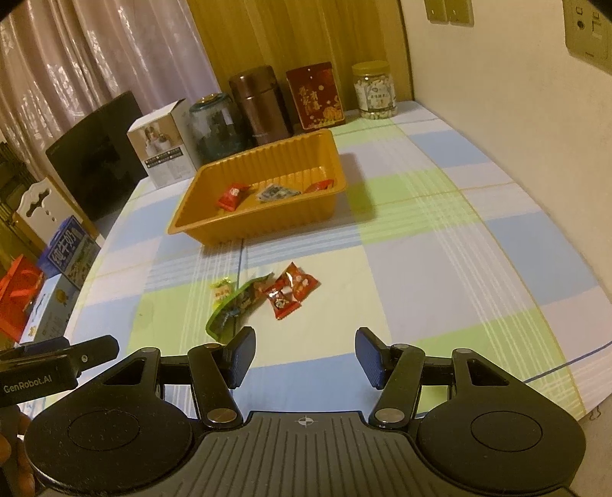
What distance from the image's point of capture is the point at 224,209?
0.510 metres

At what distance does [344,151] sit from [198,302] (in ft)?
1.315

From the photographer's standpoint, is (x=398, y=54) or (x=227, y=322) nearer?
(x=227, y=322)

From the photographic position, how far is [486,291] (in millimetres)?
274

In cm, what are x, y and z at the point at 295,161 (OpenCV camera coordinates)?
(-2.2, -19.5, 51.5)

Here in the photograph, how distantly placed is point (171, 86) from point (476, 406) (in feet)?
5.725

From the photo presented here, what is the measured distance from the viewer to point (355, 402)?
23.9cm

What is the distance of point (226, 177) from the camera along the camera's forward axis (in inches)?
20.98

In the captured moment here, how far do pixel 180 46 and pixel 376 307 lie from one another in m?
1.587

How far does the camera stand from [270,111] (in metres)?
0.592

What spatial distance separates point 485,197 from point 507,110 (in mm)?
161

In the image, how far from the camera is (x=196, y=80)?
4.023 ft

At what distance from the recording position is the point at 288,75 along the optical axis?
531mm

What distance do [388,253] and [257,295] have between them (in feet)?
0.550

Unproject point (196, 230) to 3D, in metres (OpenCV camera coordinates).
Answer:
(-0.166, -0.050, 0.403)

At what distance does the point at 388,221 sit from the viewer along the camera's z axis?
38.4cm

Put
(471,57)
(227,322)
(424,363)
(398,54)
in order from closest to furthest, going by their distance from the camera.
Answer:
(424,363) → (227,322) → (471,57) → (398,54)

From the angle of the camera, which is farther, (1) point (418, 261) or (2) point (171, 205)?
(2) point (171, 205)

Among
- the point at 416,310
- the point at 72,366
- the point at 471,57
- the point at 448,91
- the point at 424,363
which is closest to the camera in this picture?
the point at 424,363

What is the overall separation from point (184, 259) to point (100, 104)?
150.2 cm

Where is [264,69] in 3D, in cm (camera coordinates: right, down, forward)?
(-9.7, -43.7, 52.8)

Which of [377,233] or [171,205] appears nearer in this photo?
[377,233]

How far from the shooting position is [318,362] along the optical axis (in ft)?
0.903
